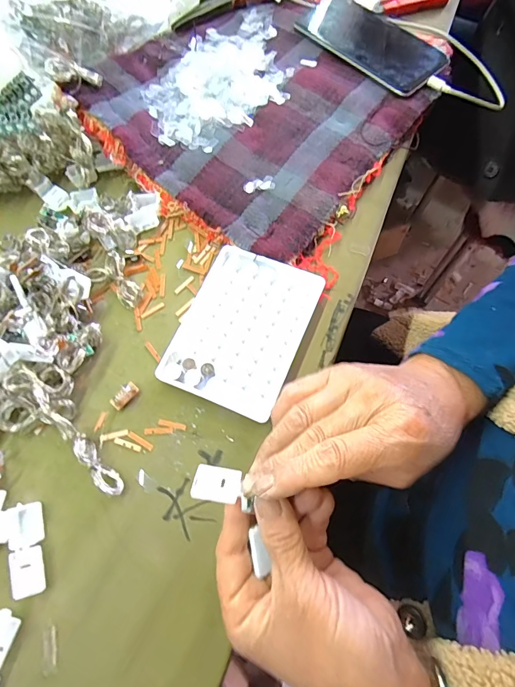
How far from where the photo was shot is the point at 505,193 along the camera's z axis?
0.65m

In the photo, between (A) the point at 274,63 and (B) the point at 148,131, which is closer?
(B) the point at 148,131

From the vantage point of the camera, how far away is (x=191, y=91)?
1.303 feet

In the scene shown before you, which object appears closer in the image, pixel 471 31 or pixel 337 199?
pixel 337 199

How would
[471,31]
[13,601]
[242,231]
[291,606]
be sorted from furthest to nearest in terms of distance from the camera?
[471,31], [242,231], [13,601], [291,606]

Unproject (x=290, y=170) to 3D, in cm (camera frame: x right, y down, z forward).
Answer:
(3.1, -16.2, 36.6)

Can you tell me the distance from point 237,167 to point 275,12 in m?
0.23

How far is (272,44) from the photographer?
42.9 centimetres

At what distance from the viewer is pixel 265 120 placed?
1.286 ft

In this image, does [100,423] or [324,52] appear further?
[324,52]

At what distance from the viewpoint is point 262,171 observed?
0.37 m

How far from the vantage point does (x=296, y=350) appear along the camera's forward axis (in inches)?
12.15

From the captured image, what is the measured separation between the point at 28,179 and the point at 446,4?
52.3 centimetres

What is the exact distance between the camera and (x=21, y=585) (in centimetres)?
25.3

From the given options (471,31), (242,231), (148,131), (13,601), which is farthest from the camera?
(471,31)

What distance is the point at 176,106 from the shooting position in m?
0.39

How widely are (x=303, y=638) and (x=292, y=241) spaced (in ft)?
0.90

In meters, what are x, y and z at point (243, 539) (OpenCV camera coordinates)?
(-0.008, 0.114, 0.227)

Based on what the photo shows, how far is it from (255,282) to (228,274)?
0.03m

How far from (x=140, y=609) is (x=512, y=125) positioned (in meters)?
0.75

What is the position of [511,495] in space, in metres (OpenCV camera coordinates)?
(0.148, 0.089, 0.227)

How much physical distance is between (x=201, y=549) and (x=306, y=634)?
9.9 centimetres

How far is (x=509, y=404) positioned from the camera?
246 millimetres
